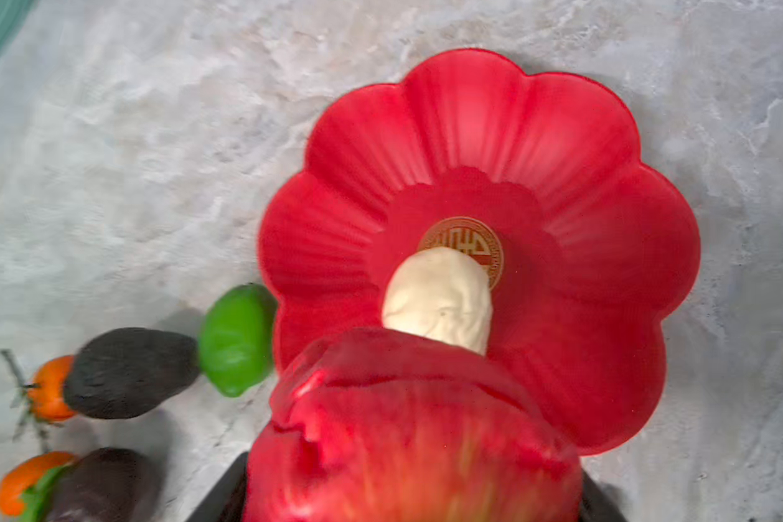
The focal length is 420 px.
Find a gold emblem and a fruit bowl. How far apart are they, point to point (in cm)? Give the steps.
Gold emblem: pixel (459, 232), depth ≈ 30.1 cm
Fruit bowl: pixel (484, 159), depth ≈ 30.9 cm
Offset in the image plane ≈ 5.4 cm
Depth offset = 30.9 - 30.1 = 0.8 cm
Total distance = sqrt(offset in the image plane^2 + depth offset^2) = sqrt(5.4^2 + 0.8^2) = 5.5 cm
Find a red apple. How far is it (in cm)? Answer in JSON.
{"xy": [413, 489], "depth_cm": 6.1}
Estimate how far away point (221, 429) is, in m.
0.290
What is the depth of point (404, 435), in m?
0.063
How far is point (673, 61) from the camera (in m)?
0.316
